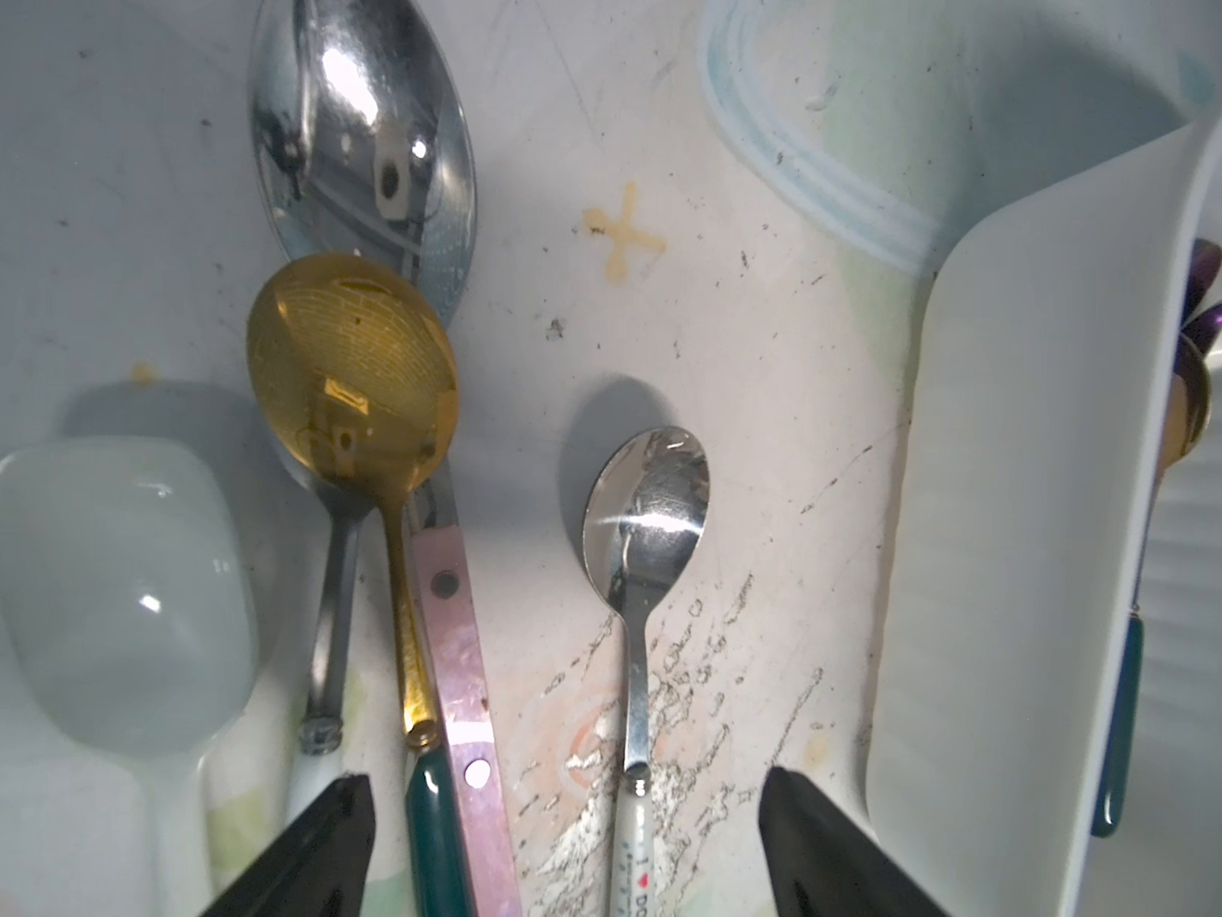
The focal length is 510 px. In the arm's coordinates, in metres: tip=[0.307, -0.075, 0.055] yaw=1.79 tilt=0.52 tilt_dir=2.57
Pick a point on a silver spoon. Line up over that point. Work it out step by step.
Silver spoon: at (651, 491)
Where the gripper would land: (505, 669)
Offset right in the image ≈ 0.030 m
Offset up in the image ≈ 0.046 m
Image right, in the arm's axes = (cos(yaw), sin(yaw)) = (cos(1.79), sin(1.79)) = (-0.217, 0.976)
Image up, in the arm's axes = (-sin(yaw), cos(yaw)) = (-0.976, -0.217)
Move = offset right × image right + offset up × image up = 0.030 × (-0.217, 0.976) + 0.046 × (-0.976, -0.217) = (-0.051, 0.019) m
Goal = tip + move = (0.307, -0.075) + (-0.051, 0.019) = (0.256, -0.056) m
Distance to move = √((-0.051)² + 0.019²) = 0.054 m
Lined up before moving (within 0.02 m)? 0.054 ≥ 0.02, so no
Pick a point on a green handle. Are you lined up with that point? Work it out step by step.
Green handle: at (438, 854)
Where the gripper would land: (505, 669)
Offset right in the image ≈ -0.020 m
Offset up in the image ≈ -0.031 m
Image right, in the arm's axes = (cos(yaw), sin(yaw)) = (cos(1.79), sin(1.79)) = (-0.217, 0.976)
Image up, in the arm's axes = (-sin(yaw), cos(yaw)) = (-0.976, -0.217)
Move = offset right × image right + offset up × image up = -0.020 × (-0.217, 0.976) + (-0.031) × (-0.976, -0.217) = (0.035, -0.013) m
Goal = tip + move = (0.307, -0.075) + (0.035, -0.013) = (0.342, -0.088) m
Distance to move = √(0.035² + (-0.013)²) = 0.037 m
Lined up (within 0.02 m)? 0.037 ≥ 0.02, so no
